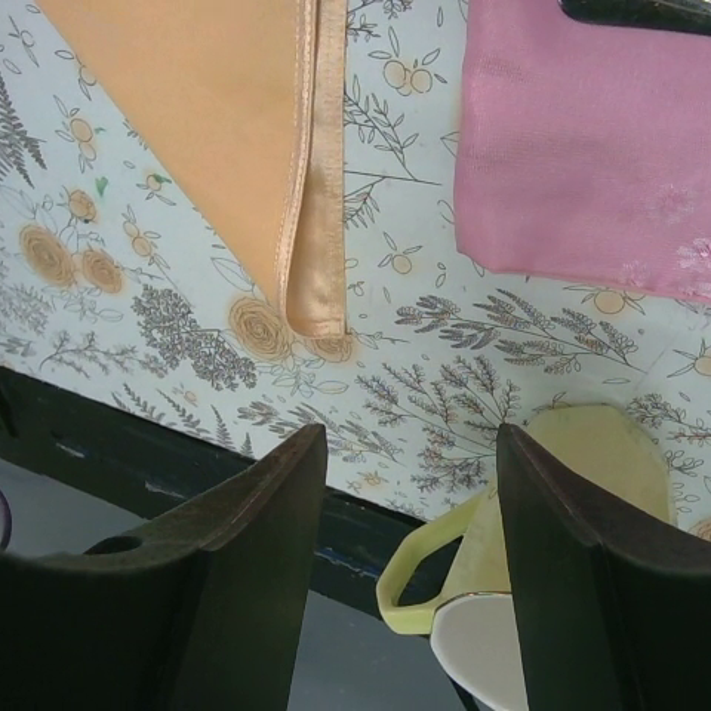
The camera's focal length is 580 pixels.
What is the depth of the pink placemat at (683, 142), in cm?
18.3
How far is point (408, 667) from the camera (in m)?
0.470
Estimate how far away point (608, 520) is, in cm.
8.5
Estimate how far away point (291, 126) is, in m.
0.236
